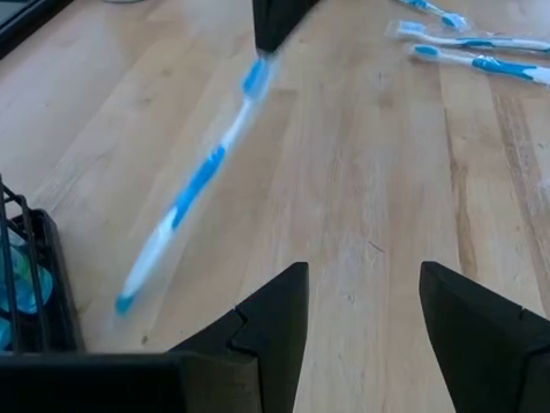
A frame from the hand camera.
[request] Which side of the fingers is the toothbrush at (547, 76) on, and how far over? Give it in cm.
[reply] right: 20.1 centimetres
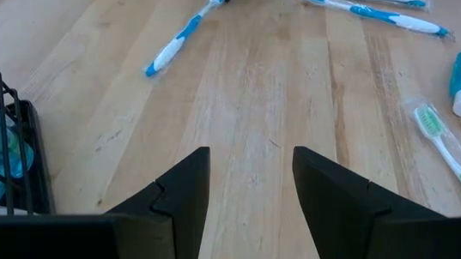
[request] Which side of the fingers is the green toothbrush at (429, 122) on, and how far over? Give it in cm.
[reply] right: 17.1 centimetres
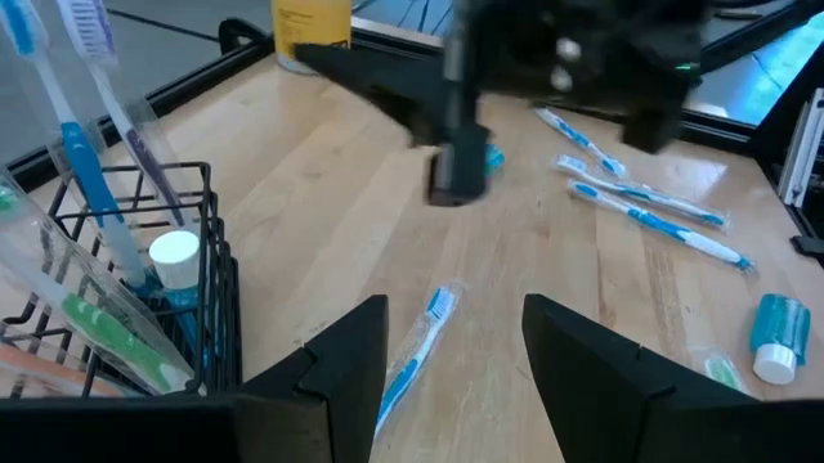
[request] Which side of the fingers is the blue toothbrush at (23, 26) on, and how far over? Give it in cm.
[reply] left: 17.9 centimetres
